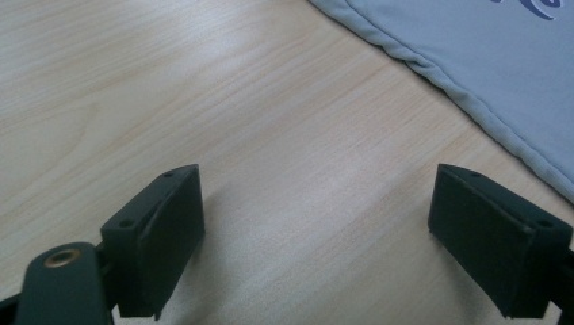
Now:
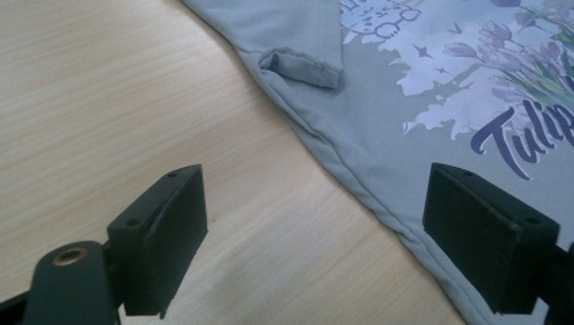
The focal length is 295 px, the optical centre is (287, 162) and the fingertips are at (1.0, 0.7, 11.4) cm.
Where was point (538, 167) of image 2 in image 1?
[560, 10]
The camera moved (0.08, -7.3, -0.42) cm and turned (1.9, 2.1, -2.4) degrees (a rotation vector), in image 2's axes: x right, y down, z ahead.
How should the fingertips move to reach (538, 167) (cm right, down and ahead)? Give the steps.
Match in image 1: (560, 10)
Lens distortion: small
Corrected for the turn = (560, 10) rotated by (-1.9, -2.1, 2.4) degrees = (542, 38)
Parallax in y = 38 - 167 = -129 px
Pixels from centre = 38 - 162 = -124 px
Depth = (focal length * move down - pixels from centre * move ahead) / parallax = (295 * (-7.3) - (-124) * (-0.42)) / (-129) = (-2153.5 - 52.08) / (-129) = -2205.58 / (-129) = 17.1 cm
Right of the camera: about 14.7 cm
Down from the camera: about 0.3 cm
Offset = (right, down, depth) - fingertips = (14.7, 0.3, 17.1) - (1.0, 0.7, 11.4) = (13.7, -0.4, 5.7) cm
Between the fingers? no
